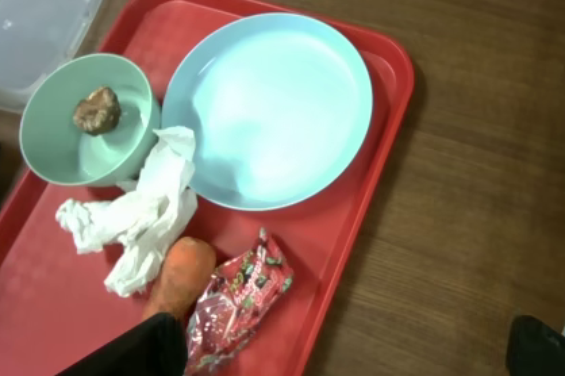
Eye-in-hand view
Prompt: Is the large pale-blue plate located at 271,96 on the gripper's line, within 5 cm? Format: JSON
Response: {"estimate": false}

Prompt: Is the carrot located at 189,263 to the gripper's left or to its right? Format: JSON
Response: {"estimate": "left"}

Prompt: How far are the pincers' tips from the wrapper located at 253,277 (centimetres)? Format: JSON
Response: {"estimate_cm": 25.5}

